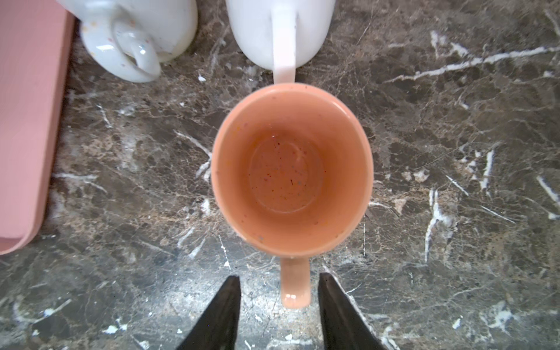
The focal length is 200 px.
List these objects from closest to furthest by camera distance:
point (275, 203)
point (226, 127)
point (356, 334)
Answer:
point (356, 334) < point (226, 127) < point (275, 203)

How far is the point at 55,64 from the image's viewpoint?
19.4 cm

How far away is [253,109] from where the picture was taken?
0.369 feet

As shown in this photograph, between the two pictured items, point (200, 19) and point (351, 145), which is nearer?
point (351, 145)

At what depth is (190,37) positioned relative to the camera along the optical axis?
0.604ft

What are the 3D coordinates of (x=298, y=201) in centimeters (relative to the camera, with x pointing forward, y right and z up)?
(19.3, 1.9, -2.6)

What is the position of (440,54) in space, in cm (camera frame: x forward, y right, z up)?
(20.5, 16.8, 11.6)

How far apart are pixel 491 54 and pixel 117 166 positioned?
40.3 centimetres

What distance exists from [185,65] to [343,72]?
0.530 ft

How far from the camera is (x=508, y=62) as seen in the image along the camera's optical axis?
8.11 inches

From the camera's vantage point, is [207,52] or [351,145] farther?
[207,52]

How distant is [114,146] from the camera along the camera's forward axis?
0.647ft

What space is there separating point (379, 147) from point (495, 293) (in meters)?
0.19

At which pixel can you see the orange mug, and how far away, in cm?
(291,169), 19.4 cm

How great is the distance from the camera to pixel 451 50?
20.5 centimetres

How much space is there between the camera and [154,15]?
0.469 feet

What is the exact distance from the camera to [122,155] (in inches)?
7.77

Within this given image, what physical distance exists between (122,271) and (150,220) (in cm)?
5.6
